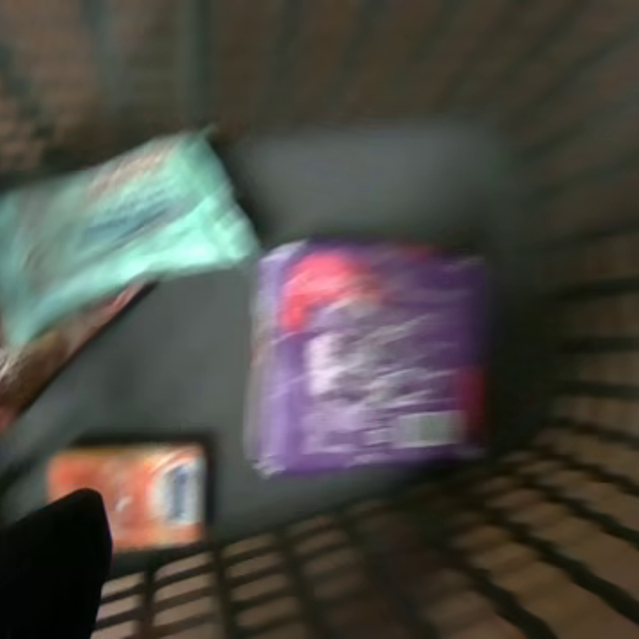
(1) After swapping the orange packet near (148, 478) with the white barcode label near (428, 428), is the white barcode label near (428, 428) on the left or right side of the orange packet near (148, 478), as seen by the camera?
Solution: left
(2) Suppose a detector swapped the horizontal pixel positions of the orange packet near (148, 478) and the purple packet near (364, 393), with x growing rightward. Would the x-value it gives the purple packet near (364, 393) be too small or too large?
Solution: too small
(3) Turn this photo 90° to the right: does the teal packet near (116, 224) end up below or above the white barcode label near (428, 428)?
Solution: above
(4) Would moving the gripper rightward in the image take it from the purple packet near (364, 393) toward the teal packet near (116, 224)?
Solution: no
